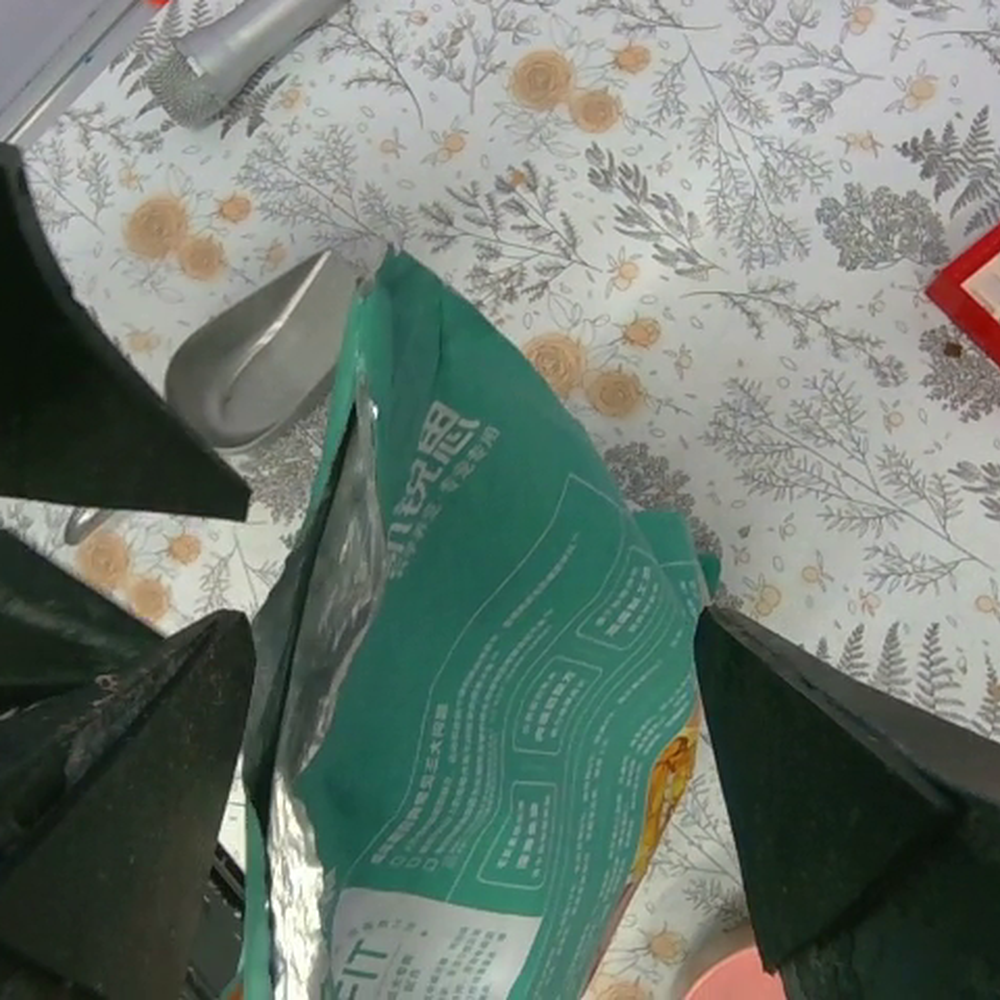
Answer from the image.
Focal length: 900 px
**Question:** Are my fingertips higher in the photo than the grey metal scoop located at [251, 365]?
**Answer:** no

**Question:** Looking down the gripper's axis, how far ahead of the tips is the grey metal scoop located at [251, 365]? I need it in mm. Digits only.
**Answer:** 346

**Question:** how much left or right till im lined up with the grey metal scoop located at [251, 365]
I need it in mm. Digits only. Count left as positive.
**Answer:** 140

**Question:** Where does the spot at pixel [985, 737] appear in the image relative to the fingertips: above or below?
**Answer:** below

